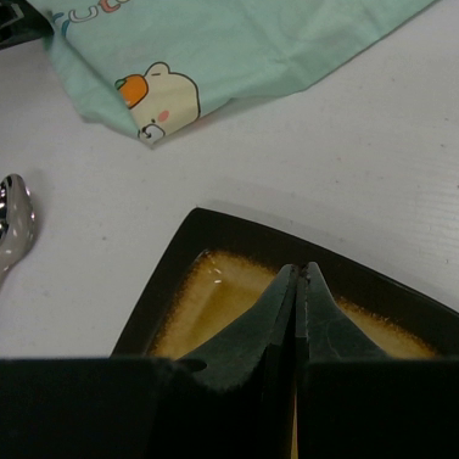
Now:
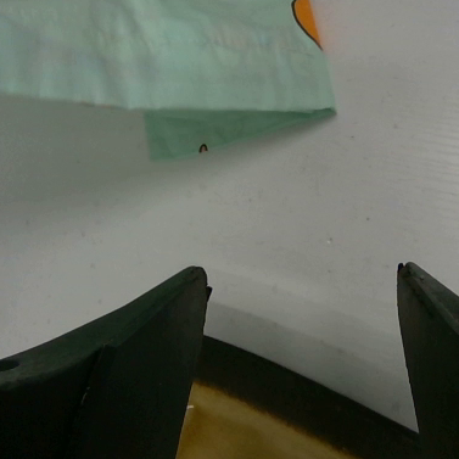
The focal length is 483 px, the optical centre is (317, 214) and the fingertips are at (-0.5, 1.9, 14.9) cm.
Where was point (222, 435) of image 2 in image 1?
[242, 303]
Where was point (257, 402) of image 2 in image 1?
[275, 266]
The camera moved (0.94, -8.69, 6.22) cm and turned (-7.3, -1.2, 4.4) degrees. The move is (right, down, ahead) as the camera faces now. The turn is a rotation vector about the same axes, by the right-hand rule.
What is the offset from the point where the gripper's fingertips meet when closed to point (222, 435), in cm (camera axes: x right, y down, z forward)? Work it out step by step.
Match in image 1: (242, 303)
Lens distortion: small
Without the rotation = (242, 303) rotated by (7.3, 1.2, -4.4) degrees = (258, 245)
Parallax in y = 245 - 435 = -190 px
Pixels from centre = 245 - 214 = 31 px
Depth = (focal length * move down - pixels from centre * move ahead) / parallax = (483 * (-8.69) - 31 * 6.22) / (-190) = (-4197.27 - 192.82) / (-190) = -4390.09 / (-190) = 23.1 cm
Right of the camera = (x - centre x) * depth / focal length = (222 - 317) * 23.1 / 483 = -4.5 cm
Down from the camera = (y - centre y) * depth / focal length = (435 - 214) * 23.1 / 483 = 10.6 cm
From the fingertips = (right, down, depth) - fingertips = (-4.5, 10.6, 23.1) - (-0.5, 1.9, 14.9) = (-4.0, 8.7, 8.2) cm
Would the fingertips close on that exact spot? no
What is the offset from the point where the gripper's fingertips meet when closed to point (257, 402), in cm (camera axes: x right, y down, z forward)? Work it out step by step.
Match in image 1: (275, 266)
Lens distortion: small
Without the rotation = (275, 266) rotated by (7.3, 1.2, -4.4) degrees = (287, 207)
Parallax in y = 207 - 402 = -195 px
Pixels from centre = 207 - 214 = -7 px
Depth = (focal length * move down - pixels from centre * move ahead) / parallax = (483 * (-8.69) - (-7) * 6.22) / (-195) = (-4197.27 - (-43.54)) / (-195) = -4153.73 / (-195) = 21.3 cm
Right of the camera = (x - centre x) * depth / focal length = (257 - 317) * 21.3 / 483 = -2.6 cm
Down from the camera = (y - centre y) * depth / focal length = (402 - 214) * 21.3 / 483 = 8.3 cm
From the fingertips = (right, down, depth) - fingertips = (-2.6, 8.3, 21.3) - (-0.5, 1.9, 14.9) = (-2.1, 6.4, 6.4) cm
Would the fingertips close on that exact spot? no
